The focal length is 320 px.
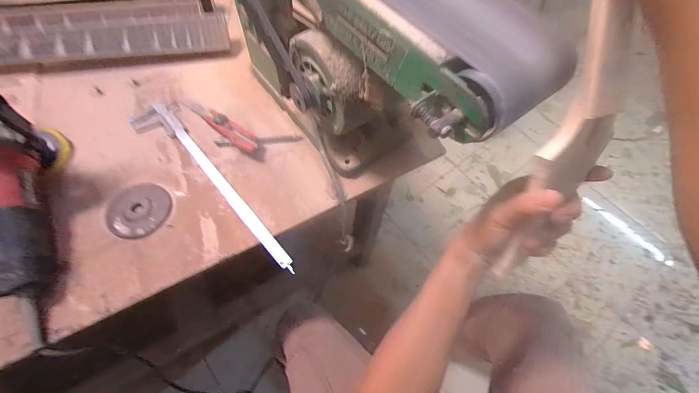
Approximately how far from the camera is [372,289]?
1.19 m

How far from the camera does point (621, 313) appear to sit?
1.13m

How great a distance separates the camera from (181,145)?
53.7cm

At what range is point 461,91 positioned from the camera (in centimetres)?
25.7

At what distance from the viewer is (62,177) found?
48.5cm

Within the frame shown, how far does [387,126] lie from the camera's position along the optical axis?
0.53 m

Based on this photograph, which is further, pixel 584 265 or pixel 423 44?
pixel 584 265

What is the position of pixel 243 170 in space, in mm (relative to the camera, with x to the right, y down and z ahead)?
(-173, -43, 515)

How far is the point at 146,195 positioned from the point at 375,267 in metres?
0.87

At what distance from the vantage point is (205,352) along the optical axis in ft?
3.06

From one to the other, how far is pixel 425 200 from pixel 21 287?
1.20 m

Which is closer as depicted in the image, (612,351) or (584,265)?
(612,351)

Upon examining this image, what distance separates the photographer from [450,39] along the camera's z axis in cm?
27.0

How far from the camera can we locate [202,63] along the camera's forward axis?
0.62 metres

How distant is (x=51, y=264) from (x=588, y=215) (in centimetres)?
156.1

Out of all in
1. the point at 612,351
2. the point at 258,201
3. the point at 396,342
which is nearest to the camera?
the point at 396,342

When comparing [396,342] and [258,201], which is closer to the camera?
[396,342]

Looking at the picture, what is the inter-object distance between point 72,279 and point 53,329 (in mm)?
61

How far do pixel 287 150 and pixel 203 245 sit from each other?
20.1 centimetres

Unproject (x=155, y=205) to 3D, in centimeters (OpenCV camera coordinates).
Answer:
(-29.3, 1.4, 47.8)

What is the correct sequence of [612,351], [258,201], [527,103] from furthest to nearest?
1. [612,351]
2. [258,201]
3. [527,103]

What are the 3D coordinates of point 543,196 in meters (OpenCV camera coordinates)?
(0.180, 0.000, 0.293)

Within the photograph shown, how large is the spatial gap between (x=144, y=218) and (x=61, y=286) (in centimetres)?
12.7
